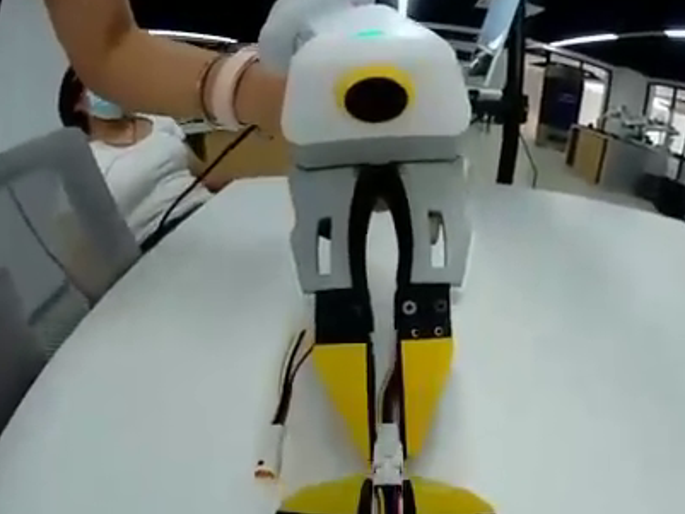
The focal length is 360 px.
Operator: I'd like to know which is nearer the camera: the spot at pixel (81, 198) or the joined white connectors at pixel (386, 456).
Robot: the joined white connectors at pixel (386, 456)
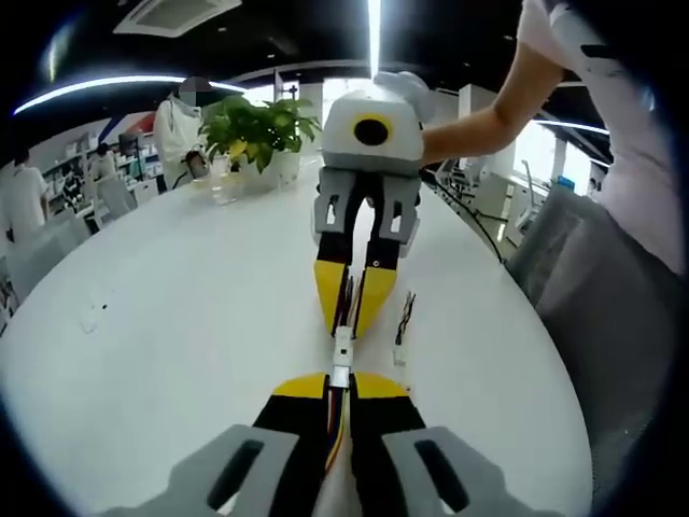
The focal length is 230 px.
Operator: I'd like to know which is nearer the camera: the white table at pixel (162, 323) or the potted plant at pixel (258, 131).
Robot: the white table
